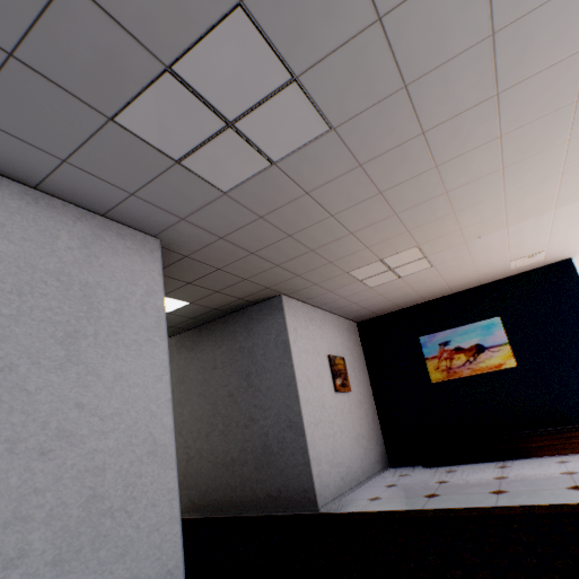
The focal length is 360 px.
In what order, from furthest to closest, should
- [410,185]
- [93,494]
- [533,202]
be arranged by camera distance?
[533,202]
[410,185]
[93,494]

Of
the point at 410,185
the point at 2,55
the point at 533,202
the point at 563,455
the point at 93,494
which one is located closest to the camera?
the point at 2,55

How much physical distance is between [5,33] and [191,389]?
5182 millimetres

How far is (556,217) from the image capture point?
456cm

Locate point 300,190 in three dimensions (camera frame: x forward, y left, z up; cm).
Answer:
(316, -10, 84)

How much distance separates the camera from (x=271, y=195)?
10.4ft

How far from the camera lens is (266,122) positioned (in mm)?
2429

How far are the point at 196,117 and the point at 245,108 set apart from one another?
0.30 meters

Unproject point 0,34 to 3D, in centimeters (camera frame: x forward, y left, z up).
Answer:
(172, 130, 114)

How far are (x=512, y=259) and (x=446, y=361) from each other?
7.16 feet

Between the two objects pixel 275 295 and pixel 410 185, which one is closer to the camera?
pixel 410 185

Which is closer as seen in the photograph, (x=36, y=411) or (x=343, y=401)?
(x=36, y=411)

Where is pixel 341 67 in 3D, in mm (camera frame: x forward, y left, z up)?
(2160, -296, 1260)

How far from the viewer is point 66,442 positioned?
2.19 metres

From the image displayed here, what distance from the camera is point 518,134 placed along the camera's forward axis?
2.98m

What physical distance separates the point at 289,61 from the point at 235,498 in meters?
5.33

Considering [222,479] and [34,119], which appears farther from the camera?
[222,479]

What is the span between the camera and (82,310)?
259cm

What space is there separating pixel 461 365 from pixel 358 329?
7.08 ft

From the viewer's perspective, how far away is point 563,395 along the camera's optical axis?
5741 millimetres

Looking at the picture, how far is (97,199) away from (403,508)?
4.40m

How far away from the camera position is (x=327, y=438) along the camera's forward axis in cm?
520

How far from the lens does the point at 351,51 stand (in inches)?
82.0
